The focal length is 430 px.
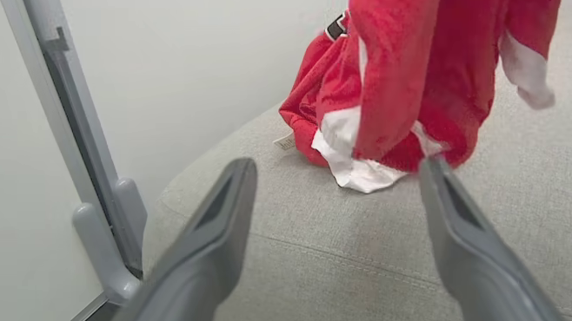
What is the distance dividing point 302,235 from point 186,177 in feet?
0.634

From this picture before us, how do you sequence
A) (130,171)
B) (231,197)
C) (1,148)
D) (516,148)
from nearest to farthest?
(231,197) < (516,148) < (1,148) < (130,171)

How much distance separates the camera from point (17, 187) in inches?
24.48

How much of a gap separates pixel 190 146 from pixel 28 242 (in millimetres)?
326

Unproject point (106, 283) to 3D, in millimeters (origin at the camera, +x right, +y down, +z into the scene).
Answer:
(-293, 203, 758)

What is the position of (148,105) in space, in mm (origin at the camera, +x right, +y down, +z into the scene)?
(-237, -98, 784)

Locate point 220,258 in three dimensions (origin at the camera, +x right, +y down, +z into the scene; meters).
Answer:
(-0.012, 0.019, 0.086)

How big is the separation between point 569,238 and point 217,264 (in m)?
0.313

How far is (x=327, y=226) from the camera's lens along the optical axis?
1.243 feet

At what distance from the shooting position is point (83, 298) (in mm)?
733

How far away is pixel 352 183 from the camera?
397mm

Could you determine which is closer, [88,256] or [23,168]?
[23,168]

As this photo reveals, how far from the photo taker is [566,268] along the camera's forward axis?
11.05 inches

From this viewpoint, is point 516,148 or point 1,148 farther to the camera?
point 1,148

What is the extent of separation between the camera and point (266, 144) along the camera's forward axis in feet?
1.700

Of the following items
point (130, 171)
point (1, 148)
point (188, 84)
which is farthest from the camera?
point (188, 84)

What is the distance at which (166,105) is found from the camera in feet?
2.681

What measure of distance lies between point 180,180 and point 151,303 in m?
0.463

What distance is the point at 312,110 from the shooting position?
0.439 metres

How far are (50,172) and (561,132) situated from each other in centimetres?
67.2

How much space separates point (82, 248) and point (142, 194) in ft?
0.435

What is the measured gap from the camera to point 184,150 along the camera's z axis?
0.876m

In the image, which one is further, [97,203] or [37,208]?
[97,203]
